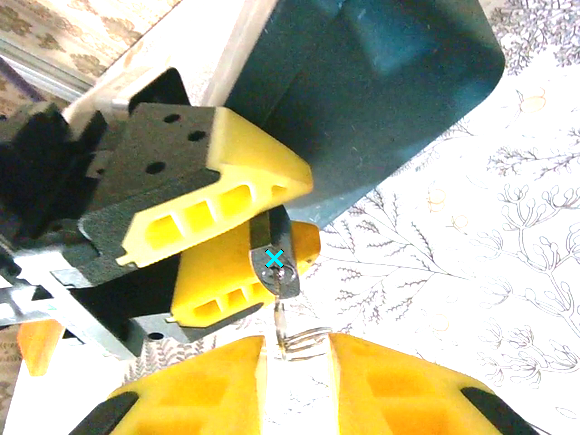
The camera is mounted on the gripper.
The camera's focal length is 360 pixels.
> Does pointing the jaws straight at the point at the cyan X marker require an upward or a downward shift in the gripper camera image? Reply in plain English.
From the wrist cam's viewpoint, getting the tool on the point at the cyan X marker means going up.
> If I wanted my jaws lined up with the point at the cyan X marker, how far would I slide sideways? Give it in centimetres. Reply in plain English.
Lining my fingers up with the point at the cyan X marker takes a sideways move of 0.7cm left.
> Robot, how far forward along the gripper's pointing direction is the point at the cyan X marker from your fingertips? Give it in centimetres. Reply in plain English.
The point at the cyan X marker lies ahead of the gripper tips, along the gripper axis, by 2.6cm.
